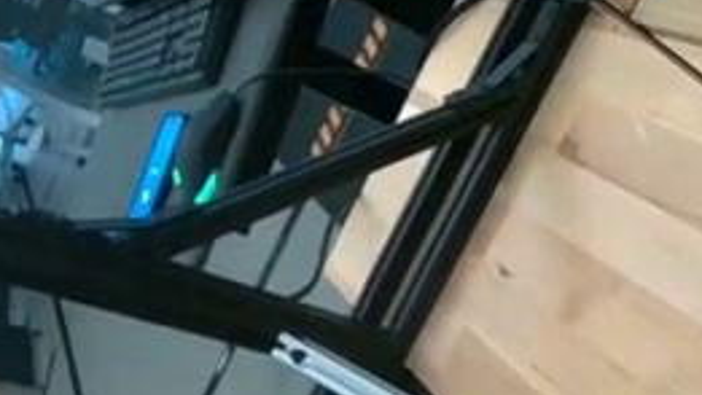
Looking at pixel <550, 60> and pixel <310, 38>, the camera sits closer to pixel <550, 60>.
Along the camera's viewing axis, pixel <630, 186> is 0.542 m out.
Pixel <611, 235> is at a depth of 0.540 m.
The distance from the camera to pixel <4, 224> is 0.538 m.
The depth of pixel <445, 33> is 0.798 m.
